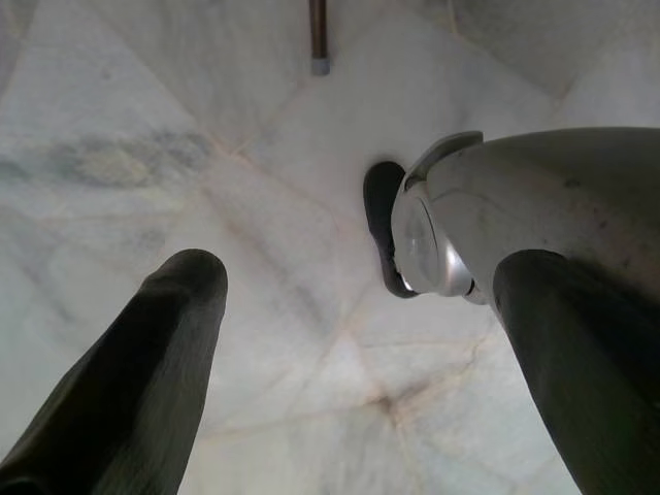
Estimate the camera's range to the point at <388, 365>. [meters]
0.594 m

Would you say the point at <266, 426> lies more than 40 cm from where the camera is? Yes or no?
yes

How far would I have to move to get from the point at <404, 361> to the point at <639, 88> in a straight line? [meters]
0.452 m

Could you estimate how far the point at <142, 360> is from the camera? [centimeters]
6.2 cm

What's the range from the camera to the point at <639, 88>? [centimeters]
50.5 cm

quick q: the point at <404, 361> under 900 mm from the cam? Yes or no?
yes

